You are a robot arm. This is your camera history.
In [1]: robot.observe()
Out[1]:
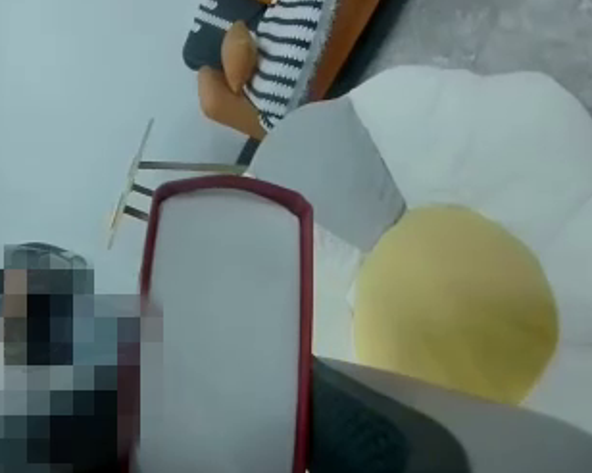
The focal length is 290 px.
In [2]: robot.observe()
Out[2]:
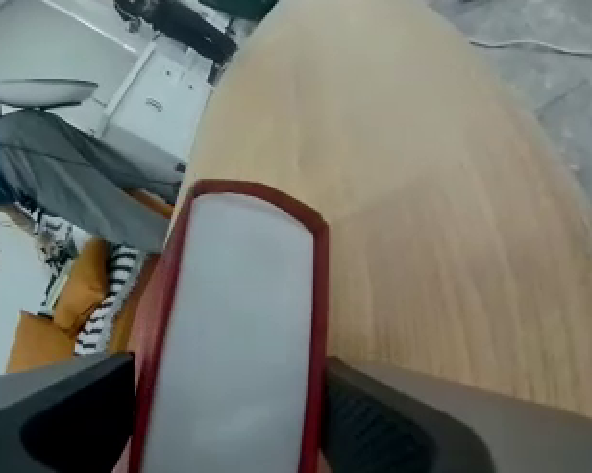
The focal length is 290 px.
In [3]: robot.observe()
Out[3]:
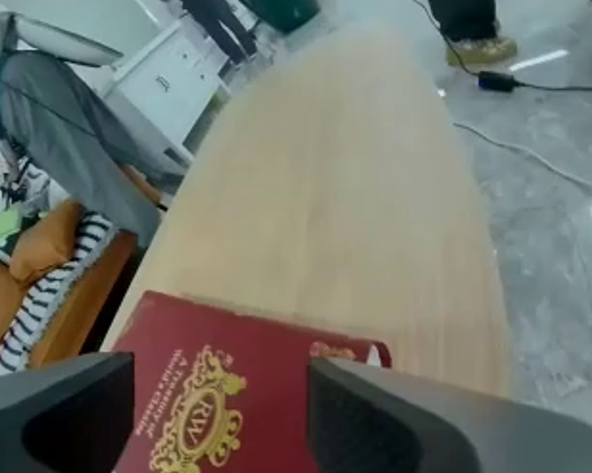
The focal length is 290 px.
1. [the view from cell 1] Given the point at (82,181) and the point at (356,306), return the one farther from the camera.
The point at (82,181).
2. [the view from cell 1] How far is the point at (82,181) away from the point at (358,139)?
About 178.9 centimeters.
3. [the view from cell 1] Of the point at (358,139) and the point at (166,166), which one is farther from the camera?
The point at (166,166).
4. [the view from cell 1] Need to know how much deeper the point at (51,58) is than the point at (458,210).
About 51.7 centimeters.
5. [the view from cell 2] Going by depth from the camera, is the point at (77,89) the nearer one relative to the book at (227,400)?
Nope.
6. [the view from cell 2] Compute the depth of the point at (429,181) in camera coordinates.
About 16.4 centimeters.
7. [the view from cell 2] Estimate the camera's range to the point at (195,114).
About 199.4 centimeters.
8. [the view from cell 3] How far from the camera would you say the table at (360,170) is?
About 32.4 centimeters.
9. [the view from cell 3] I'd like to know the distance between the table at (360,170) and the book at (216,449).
About 29.1 centimeters.
